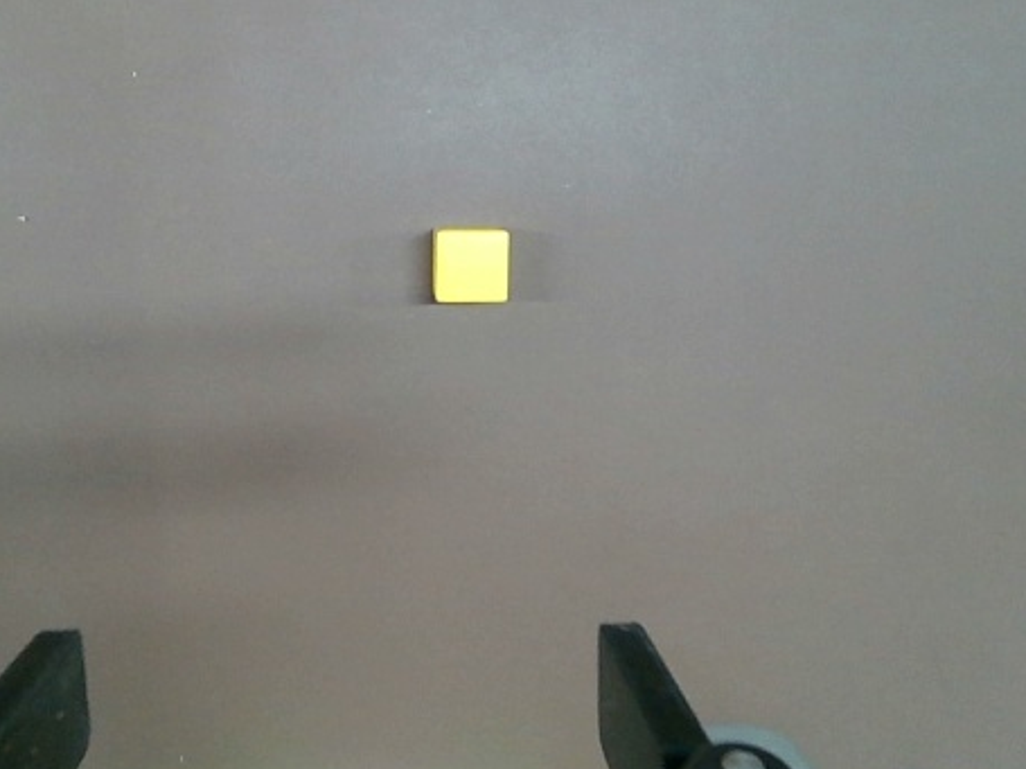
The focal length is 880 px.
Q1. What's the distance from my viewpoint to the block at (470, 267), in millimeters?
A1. 638

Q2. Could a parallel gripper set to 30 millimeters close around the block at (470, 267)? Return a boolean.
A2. False

